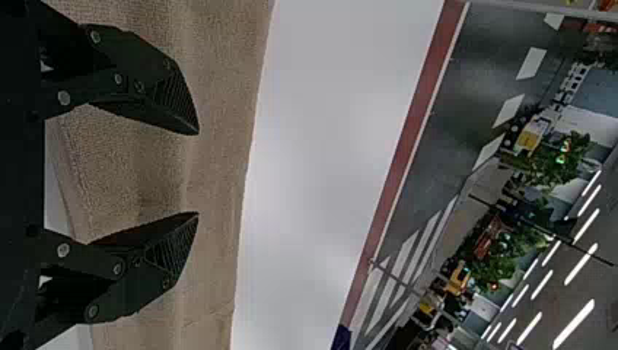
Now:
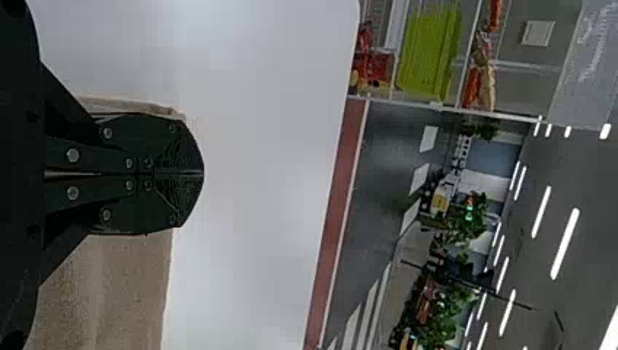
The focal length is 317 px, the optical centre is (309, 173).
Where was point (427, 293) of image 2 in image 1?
[491, 232]
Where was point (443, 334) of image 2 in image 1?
[499, 273]
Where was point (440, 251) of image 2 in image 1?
[515, 192]
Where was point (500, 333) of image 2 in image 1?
[566, 282]
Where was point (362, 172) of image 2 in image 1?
[443, 96]
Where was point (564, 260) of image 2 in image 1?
out of view
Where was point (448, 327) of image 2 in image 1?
[506, 267]
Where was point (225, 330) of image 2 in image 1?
[297, 208]
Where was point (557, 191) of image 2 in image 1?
out of view
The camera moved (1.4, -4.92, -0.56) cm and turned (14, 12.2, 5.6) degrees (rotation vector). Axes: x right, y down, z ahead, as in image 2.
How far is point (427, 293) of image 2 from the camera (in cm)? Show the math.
Match in image 1: (491, 232)
Lens distortion: small
With the camera's turn undone = (491, 232) rotated by (-14, -12.2, -5.6) degrees = (427, 293)
Parallax in x = 427 - 427 = 0 px, too small to triangulate
Estimated depth ≈ 1143.2 cm
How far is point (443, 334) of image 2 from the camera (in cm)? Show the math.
Match in image 1: (499, 273)
Lens distortion: small
With the camera's turn undone = (499, 273) rotated by (-14, -12.2, -5.6) degrees = (442, 334)
Parallax in x = 442 - 443 = -1 px, too small to triangulate
Estimated depth ≈ 1001.2 cm
